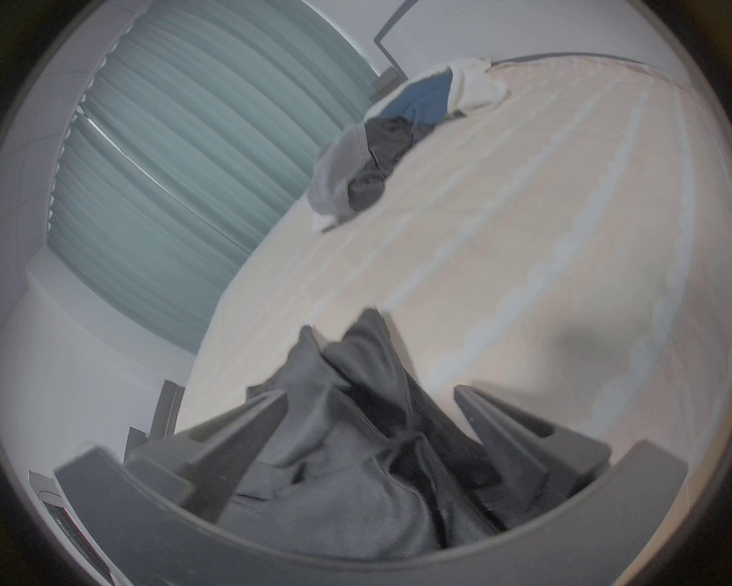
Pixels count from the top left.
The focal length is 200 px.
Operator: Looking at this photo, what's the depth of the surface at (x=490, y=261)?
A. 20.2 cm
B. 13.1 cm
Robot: B
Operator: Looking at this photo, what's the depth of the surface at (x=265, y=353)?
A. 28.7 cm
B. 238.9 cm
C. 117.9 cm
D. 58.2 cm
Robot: A
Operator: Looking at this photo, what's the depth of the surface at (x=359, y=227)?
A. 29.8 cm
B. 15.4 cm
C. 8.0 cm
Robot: A
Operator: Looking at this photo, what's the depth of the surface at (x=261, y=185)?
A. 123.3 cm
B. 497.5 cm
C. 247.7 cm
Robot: A
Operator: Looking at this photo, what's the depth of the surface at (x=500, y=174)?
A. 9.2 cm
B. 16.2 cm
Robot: B
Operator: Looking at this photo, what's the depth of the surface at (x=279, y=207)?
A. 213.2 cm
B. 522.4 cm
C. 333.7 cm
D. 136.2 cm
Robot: D
